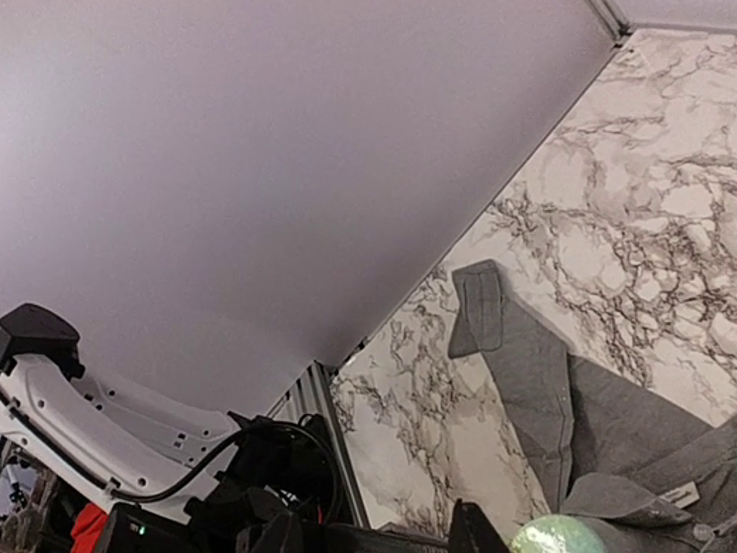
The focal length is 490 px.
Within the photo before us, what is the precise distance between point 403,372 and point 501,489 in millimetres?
225

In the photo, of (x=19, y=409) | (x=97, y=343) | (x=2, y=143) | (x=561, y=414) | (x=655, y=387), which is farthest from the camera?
(x=97, y=343)

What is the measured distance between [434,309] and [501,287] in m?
0.103

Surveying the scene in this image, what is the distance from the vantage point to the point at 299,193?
65.3cm

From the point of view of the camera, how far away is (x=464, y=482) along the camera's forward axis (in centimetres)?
42.0

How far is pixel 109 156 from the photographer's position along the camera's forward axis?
564 mm

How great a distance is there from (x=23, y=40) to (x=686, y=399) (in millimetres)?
797

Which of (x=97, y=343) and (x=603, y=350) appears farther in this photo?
(x=97, y=343)

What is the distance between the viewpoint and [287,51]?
22.55 inches

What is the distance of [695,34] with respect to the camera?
1.559 ft

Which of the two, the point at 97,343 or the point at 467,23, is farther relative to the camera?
the point at 97,343

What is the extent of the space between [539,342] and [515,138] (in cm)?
38.5

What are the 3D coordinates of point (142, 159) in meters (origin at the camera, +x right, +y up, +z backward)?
(-0.293, 0.153, -0.579)

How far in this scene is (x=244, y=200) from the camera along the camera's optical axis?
0.637 metres

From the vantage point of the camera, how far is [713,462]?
9.79 inches

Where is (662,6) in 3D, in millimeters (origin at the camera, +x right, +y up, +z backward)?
(410, 378, -527)

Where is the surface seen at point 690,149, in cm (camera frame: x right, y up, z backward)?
(32.6, 13.0, -41.1)

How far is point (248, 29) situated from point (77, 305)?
0.455 m

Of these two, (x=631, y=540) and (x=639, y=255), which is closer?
(x=631, y=540)

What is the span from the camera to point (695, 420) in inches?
11.27

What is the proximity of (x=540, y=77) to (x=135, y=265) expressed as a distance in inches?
25.70

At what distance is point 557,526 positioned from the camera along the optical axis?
124 mm

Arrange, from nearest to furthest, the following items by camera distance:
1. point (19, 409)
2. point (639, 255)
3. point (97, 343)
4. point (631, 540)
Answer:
point (631, 540)
point (19, 409)
point (639, 255)
point (97, 343)
